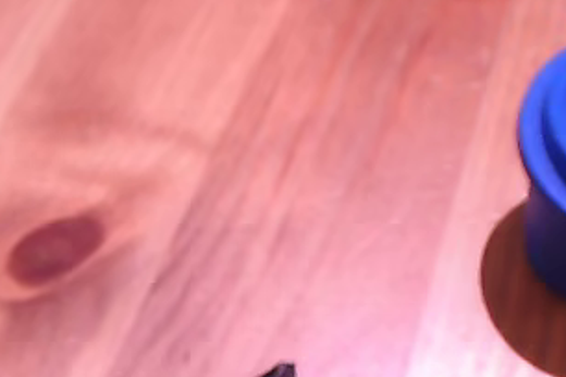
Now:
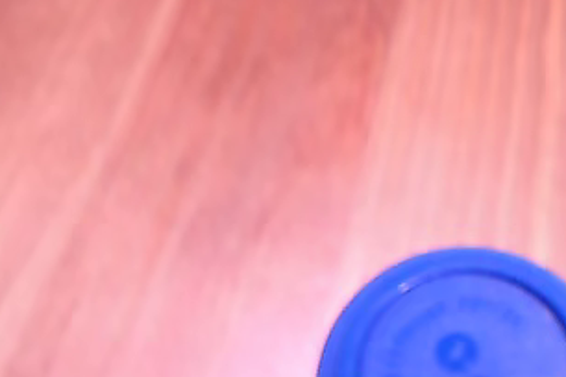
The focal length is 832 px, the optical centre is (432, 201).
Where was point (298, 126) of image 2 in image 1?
out of view
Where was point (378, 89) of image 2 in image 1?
out of view
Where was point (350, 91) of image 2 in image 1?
out of view
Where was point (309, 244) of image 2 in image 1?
[465, 57]
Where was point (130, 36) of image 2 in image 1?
out of view
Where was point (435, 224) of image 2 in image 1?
out of view
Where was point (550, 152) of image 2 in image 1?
out of view
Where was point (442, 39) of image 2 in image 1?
out of view
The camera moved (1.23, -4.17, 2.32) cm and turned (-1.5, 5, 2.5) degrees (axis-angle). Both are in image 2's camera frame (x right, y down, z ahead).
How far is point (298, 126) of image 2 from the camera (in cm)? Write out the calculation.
Same point in image 1: out of view, so can't triangulate
Estimated depth ≈ 15.8 cm
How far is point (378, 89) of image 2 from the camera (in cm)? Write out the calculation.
Same point in image 1: out of view, so can't triangulate
Estimated depth ≈ 16.5 cm
